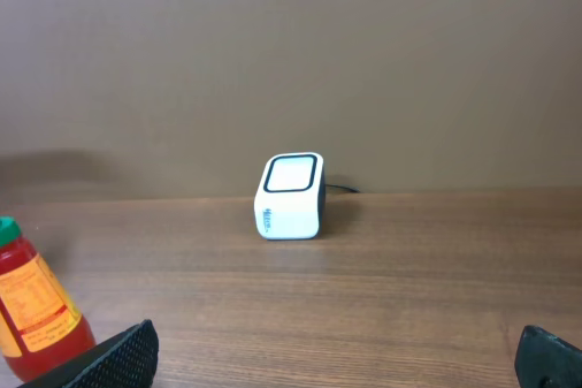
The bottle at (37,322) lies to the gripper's left.
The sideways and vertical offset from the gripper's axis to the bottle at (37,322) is 24 centimeters left and 14 centimeters down.
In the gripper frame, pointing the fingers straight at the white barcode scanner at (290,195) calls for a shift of 7 centimeters left and 13 centimeters down.
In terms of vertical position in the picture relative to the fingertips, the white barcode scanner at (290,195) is further up.
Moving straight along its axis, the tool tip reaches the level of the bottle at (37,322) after 16 centimeters.
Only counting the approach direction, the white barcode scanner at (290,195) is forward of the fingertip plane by 40 centimeters.
